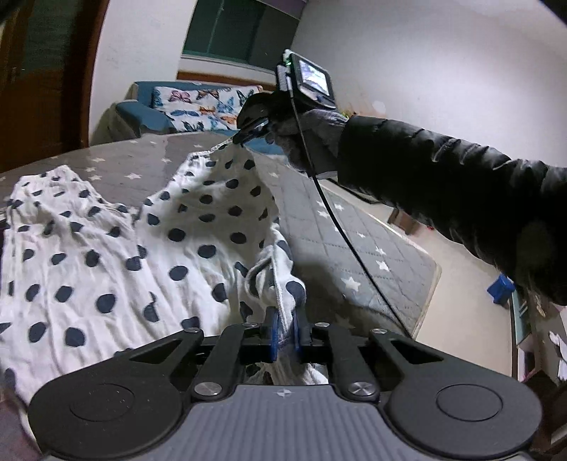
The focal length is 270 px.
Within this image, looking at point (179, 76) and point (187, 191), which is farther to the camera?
point (179, 76)

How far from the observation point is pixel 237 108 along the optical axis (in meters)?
2.192

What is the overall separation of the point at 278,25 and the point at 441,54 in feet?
7.200

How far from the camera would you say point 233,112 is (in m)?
2.164

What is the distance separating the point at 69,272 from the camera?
19.7 cm

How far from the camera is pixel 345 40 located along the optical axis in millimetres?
2514

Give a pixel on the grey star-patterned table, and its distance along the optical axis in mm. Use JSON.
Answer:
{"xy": [358, 231], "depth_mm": 437}

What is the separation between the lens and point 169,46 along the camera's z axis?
1542 millimetres

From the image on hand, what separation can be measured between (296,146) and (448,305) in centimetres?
172.9

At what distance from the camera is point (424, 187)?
24.0cm

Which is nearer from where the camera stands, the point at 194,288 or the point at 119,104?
the point at 194,288

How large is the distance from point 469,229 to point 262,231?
0.787 feet

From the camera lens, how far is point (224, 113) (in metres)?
2.097

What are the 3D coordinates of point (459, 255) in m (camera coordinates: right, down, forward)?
(1.768, 0.069, 2.254)

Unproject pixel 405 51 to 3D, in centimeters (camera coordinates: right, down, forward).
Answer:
(136.2, -223.5, 211.7)

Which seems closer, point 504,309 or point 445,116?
point 504,309

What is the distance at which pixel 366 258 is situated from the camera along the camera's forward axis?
37.3cm

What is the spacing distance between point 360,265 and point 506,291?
222.6cm
